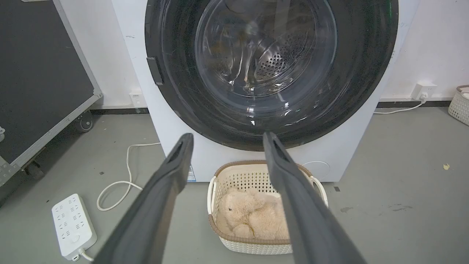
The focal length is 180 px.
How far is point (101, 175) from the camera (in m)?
0.776
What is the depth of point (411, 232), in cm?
51.5
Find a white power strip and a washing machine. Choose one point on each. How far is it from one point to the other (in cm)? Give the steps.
White power strip: at (71, 226), depth ≈ 57.1 cm
Washing machine: at (172, 124), depth ≈ 51.3 cm
Gap across the image ≈ 49.8 cm
Depth gap = 57.1 - 51.3 = 5.8 cm
Straight-line distance = sqrt(gap across the image^2 + depth gap^2) = sqrt(49.8^2 + 5.8^2) = 50.1 cm
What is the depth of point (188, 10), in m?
0.345
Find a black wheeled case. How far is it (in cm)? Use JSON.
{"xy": [40, 73], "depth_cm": 73.4}
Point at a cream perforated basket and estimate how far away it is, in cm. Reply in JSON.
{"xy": [256, 248], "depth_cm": 43.0}
